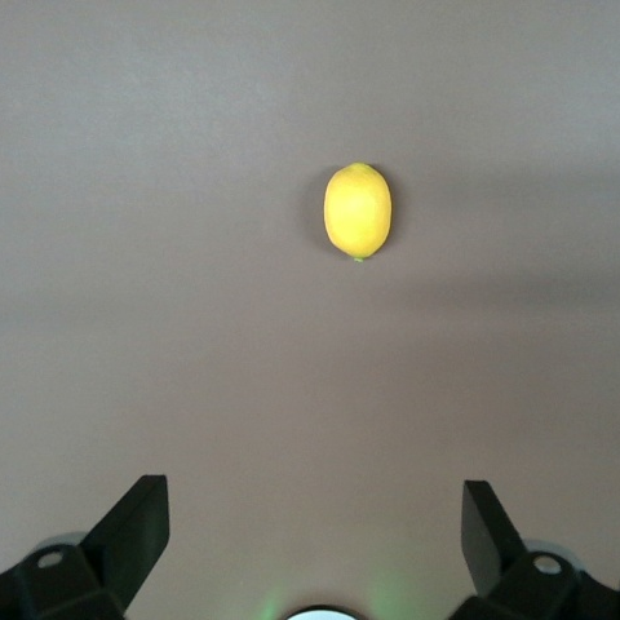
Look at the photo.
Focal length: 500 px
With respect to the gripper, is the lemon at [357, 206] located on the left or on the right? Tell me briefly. Easy: right.
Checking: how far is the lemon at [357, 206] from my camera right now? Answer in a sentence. The camera is 43.9cm from the lemon at [357, 206].
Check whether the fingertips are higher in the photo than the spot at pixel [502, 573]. Yes.
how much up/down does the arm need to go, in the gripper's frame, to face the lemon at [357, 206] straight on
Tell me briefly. Looks like 13.4cm up.
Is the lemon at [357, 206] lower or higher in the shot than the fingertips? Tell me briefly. In the shot, the lemon at [357, 206] appears higher than the fingertips.
